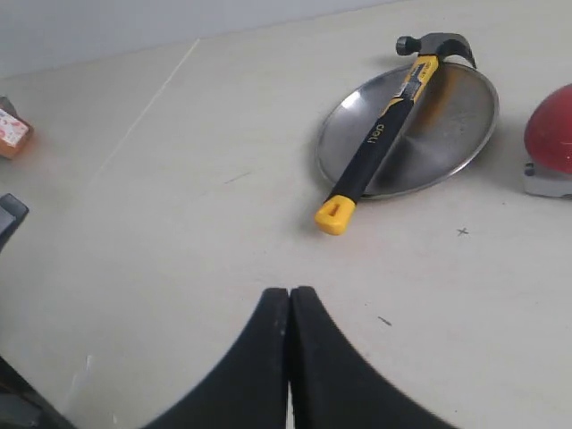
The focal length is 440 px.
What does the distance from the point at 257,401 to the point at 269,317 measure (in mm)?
31

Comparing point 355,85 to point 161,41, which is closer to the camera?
point 355,85

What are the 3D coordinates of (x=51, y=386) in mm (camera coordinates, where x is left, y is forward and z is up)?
(301, 573, -242)

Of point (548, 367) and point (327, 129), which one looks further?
point (327, 129)

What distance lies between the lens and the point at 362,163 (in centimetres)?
47.1

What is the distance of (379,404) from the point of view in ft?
0.219

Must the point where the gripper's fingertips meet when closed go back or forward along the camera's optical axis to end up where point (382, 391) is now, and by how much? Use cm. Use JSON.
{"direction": "back", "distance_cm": 4.9}

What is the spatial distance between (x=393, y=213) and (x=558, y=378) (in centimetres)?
20.3

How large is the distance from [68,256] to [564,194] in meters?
0.710

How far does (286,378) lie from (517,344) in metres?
0.301

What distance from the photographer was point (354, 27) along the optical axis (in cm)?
73.2

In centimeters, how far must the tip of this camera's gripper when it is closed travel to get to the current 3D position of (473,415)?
27.1

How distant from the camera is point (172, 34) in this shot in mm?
1017

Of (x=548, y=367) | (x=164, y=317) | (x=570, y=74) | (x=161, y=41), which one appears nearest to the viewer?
(x=548, y=367)

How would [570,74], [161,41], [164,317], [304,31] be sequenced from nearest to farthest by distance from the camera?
[570,74], [164,317], [304,31], [161,41]

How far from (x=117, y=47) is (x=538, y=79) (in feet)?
3.270

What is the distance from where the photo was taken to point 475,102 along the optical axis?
1.567 feet

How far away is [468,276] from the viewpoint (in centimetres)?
38.2

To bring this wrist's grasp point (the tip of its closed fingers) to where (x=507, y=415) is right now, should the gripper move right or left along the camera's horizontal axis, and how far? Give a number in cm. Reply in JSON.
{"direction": "right", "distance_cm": 15.4}

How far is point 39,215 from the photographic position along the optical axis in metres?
0.899

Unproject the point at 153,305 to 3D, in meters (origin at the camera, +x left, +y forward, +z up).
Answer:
(0.168, 0.565, -0.136)

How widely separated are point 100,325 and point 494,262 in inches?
19.36

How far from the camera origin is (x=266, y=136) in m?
0.662

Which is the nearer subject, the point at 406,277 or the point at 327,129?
the point at 406,277

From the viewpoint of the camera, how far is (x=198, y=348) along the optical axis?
0.486 metres

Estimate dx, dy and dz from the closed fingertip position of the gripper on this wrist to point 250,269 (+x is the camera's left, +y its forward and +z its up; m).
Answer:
(0.041, 0.395, -0.049)

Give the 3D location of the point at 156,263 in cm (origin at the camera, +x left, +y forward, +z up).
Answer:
(17.7, 61.3, -9.0)
